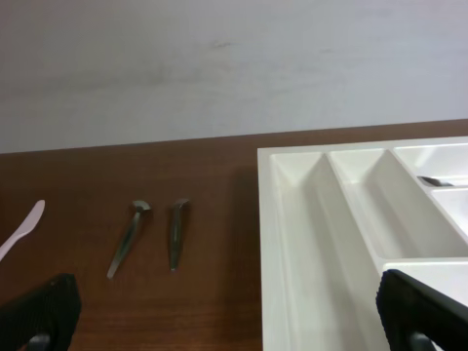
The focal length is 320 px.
If the hand sits mid-frame, which side of it, right or left, has less room to spare because of the long shiny metal handle at (127, 240)?

Left.

If the long shiny metal handle at (127, 240) were pushed a little toward the left edge of the frame, would it get farther from the centre?

Yes.

